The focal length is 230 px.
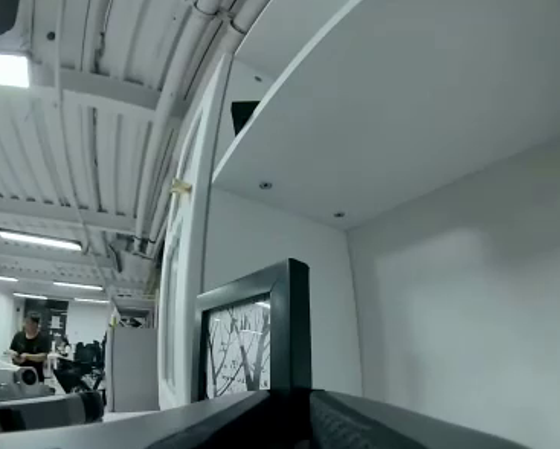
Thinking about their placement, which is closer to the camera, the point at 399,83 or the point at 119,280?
the point at 399,83

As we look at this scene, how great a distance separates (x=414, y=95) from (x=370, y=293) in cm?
25.5

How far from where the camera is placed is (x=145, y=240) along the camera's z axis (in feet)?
9.038

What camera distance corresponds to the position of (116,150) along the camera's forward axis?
75.09 inches

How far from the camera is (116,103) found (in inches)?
49.00

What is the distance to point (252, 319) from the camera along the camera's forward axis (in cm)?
11.9

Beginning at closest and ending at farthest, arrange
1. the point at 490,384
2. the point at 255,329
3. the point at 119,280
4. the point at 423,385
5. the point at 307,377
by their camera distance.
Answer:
the point at 307,377
the point at 255,329
the point at 490,384
the point at 423,385
the point at 119,280

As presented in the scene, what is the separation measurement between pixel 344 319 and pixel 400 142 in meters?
0.237

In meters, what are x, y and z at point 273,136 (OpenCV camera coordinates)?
(-0.006, -0.083, 0.218)

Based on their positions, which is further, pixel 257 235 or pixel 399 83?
pixel 257 235

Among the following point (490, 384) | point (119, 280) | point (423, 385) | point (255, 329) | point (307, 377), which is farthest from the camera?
point (119, 280)

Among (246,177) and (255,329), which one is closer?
(255,329)

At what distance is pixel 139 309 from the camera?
9.855 feet

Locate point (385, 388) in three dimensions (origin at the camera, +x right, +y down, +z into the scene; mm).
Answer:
(145, 218, 241)

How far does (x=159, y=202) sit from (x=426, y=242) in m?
2.162

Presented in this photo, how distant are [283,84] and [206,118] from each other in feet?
0.575

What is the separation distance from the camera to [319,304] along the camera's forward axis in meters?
0.284

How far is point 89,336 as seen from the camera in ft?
12.015

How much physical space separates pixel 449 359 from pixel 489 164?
0.768ft

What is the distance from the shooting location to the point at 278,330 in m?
0.104

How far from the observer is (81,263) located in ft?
10.957

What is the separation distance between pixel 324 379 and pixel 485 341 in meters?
0.196

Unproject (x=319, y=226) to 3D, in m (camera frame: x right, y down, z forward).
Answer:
(0.059, 0.003, 0.342)
